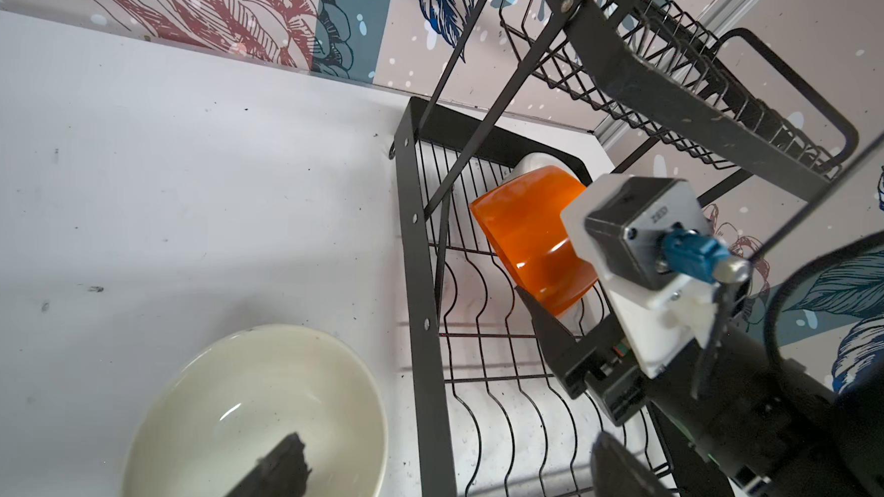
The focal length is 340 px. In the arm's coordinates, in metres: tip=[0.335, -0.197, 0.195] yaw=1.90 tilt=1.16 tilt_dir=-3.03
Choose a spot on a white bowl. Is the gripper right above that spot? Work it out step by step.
White bowl: pixel (276, 379)
Where the gripper would land: (339, 488)
Offset right in the picture ~ -0.045 m
Offset up in the picture ~ 0.053 m
Picture right, in the arm's axes = (cos(yaw), sin(yaw)) = (cos(1.90), sin(1.90)) = (-0.323, 0.946)
Picture up, in the arm's axes = (-sin(yaw), cos(yaw)) = (-0.946, -0.323)
Move = offset right * picture right + offset up * picture up = -0.045 * (-0.323, 0.946) + 0.053 * (-0.946, -0.323) = (-0.036, -0.060) m
New position = tip + move = (0.335, -0.197) + (-0.036, -0.060) = (0.299, -0.257) m
Distance to move = sqrt((-0.036)**2 + (-0.060)**2) = 0.070 m
Lined up (within 0.02 m)? 0.070 >= 0.02, so no
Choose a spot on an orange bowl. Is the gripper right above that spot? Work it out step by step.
Orange bowl: pixel (516, 213)
Where the gripper would land: (339, 488)
Offset right in the picture ~ 0.084 m
Offset up in the picture ~ 0.157 m
Picture right, in the arm's axes = (cos(yaw), sin(yaw)) = (cos(1.90), sin(1.90)) = (-0.323, 0.946)
Picture up, in the arm's axes = (-sin(yaw), cos(yaw)) = (-0.946, -0.323)
Move = offset right * picture right + offset up * picture up = 0.084 * (-0.323, 0.946) + 0.157 * (-0.946, -0.323) = (-0.176, 0.029) m
New position = tip + move = (0.335, -0.197) + (-0.176, 0.029) = (0.159, -0.168) m
Distance to move = sqrt((-0.176)**2 + 0.029**2) = 0.178 m
Lined up (within 0.02 m)? 0.178 >= 0.02, so no
